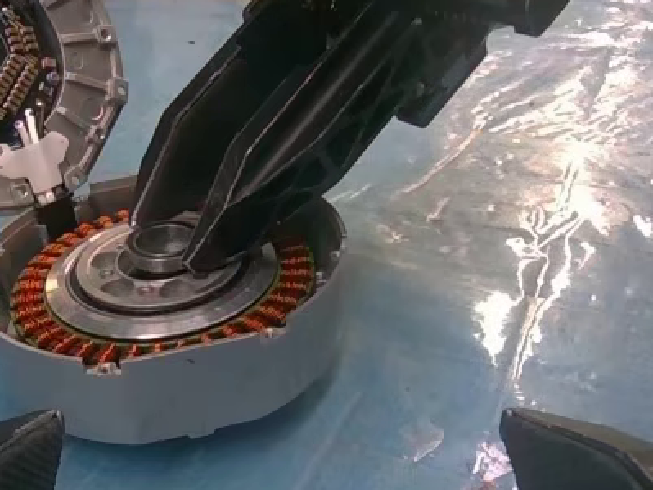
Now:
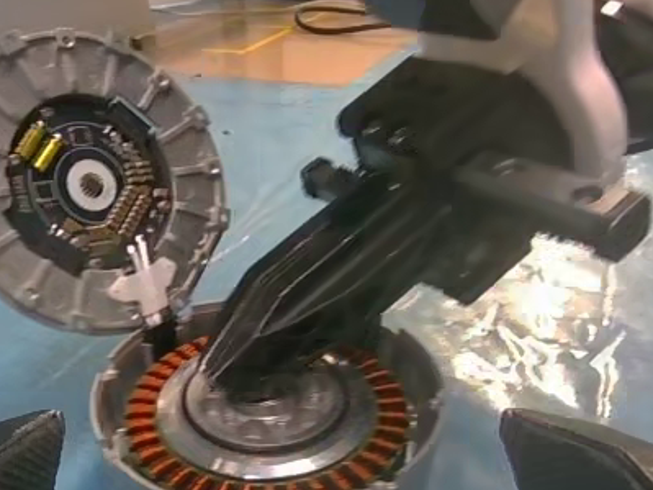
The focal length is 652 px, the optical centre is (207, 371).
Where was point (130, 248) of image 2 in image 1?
[17, 123]
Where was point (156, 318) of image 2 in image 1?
[49, 196]
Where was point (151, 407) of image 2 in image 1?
[41, 283]
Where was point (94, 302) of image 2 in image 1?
out of view
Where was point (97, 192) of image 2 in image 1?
out of view
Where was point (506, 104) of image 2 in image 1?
out of view
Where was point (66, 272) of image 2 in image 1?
out of view
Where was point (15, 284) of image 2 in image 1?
out of view
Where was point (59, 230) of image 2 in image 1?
out of view
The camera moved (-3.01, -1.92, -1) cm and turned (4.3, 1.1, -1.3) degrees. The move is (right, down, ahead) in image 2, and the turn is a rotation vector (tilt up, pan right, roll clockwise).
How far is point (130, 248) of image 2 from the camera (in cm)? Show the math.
Match in image 1: (17, 123)
Lens distortion: small
With the camera's turn undone = (17, 123) rotated by (-4.3, -1.1, 1.3) degrees = (13, 172)
Disparity in x = 13 - 130 = -117 px
Pixels from centre = 13 - 207 = -194 px
Depth = (focal length × move right - pixels from centre × move ahead) / disparity = (652 × (-3.01) - (-194) × (-1)) / (-117) = (-1962.52 - 194) / (-117) = -2156.52 / (-117) = 18.4 cm
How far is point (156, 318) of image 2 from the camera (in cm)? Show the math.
Match in image 1: (49, 196)
Lens distortion: small
With the camera's turn undone = (49, 196) rotated by (-4.3, -1.1, 1.3) degrees = (42, 243)
Disparity in x = 42 - 156 = -114 px
Pixels from centre = 42 - 207 = -165 px
Depth = (focal length × move right - pixels from centre × move ahead) / disparity = (652 × (-3.01) - (-165) × (-1)) / (-114) = (-1962.52 - 165) / (-114) = -2127.52 / (-114) = 18.7 cm
